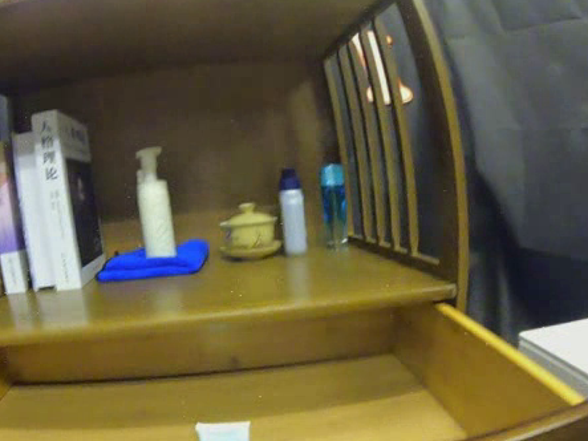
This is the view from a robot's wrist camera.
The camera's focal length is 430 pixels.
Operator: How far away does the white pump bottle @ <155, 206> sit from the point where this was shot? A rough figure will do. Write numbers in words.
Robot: Five hundred eighty-one millimetres.
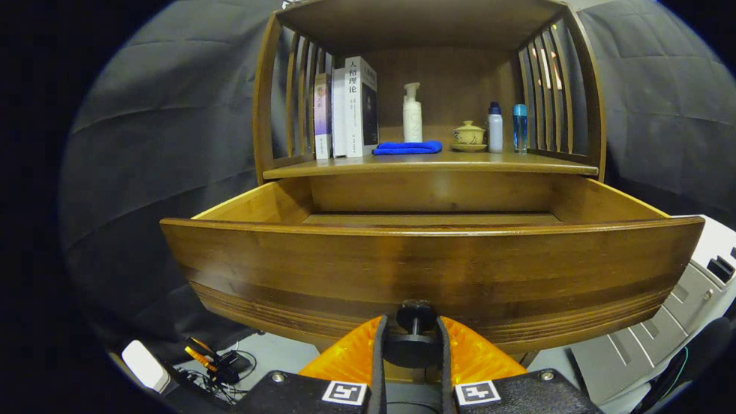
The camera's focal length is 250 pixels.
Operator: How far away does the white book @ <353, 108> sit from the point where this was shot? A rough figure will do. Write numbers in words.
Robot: Four hundred eighty-one millimetres.
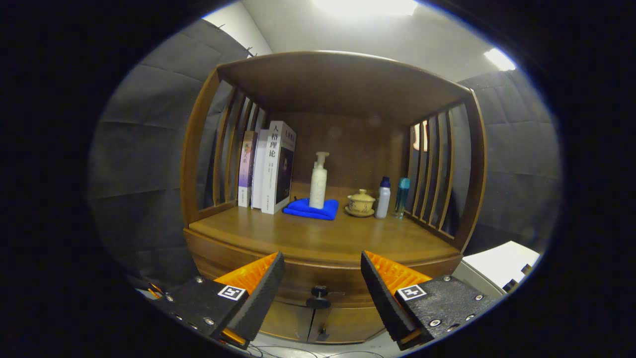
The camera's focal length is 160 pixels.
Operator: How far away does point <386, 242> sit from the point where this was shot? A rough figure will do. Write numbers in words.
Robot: Two hundred eighty-four millimetres.
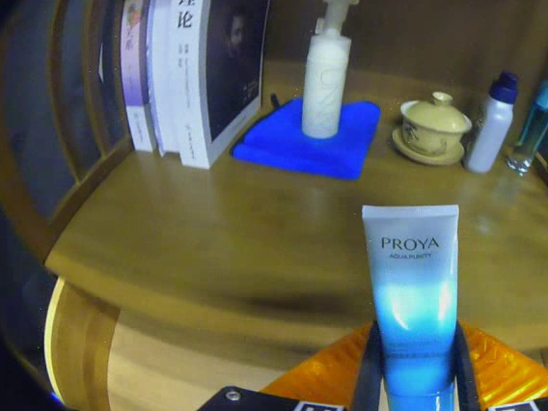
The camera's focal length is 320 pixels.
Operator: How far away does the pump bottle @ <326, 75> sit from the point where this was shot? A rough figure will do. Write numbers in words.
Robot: Two hundred eighty-eight millimetres.
